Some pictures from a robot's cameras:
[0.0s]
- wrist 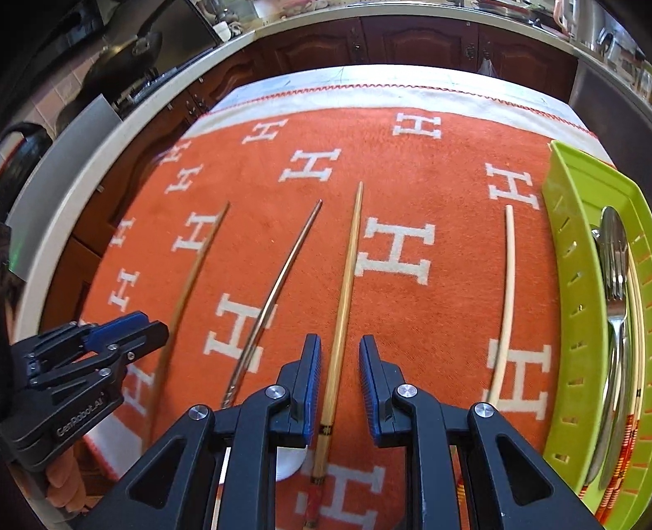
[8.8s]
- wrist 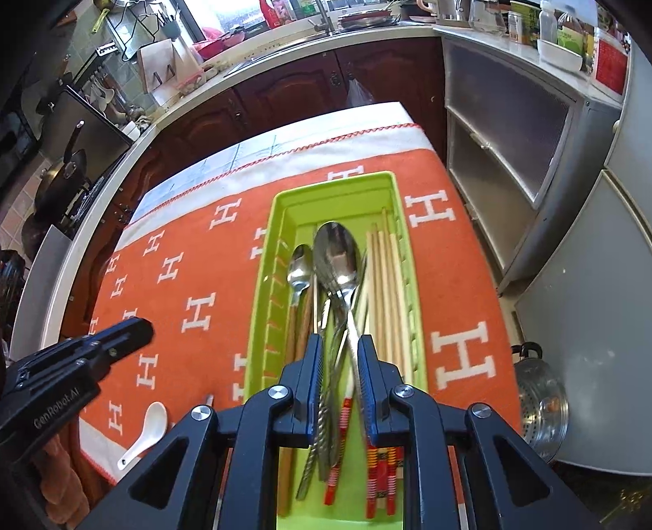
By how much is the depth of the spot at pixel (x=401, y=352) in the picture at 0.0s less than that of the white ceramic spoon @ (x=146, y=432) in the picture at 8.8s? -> 6.4 cm
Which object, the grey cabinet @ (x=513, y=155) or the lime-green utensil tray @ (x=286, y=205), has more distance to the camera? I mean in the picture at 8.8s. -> the grey cabinet
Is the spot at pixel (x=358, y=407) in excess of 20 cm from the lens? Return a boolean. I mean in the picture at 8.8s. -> false
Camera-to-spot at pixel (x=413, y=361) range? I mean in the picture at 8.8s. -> 16.3 cm
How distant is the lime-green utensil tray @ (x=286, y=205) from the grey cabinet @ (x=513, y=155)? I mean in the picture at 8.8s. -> 61.4 cm
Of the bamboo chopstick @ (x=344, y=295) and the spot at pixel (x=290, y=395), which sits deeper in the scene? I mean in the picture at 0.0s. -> the bamboo chopstick @ (x=344, y=295)
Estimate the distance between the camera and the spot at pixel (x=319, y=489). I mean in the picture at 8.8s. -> 13.6 cm
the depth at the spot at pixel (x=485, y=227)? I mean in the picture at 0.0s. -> 14.8 cm
